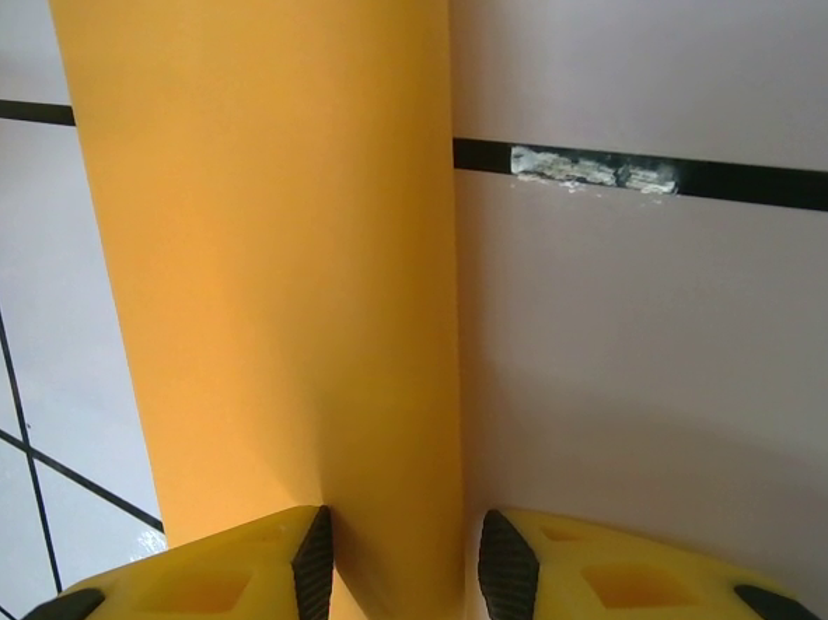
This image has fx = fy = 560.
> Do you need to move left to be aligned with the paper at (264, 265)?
Yes.
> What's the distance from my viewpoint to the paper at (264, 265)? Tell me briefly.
I'd estimate 8.6 cm.
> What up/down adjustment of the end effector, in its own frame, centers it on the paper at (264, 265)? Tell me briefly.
Go 4.3 cm up.
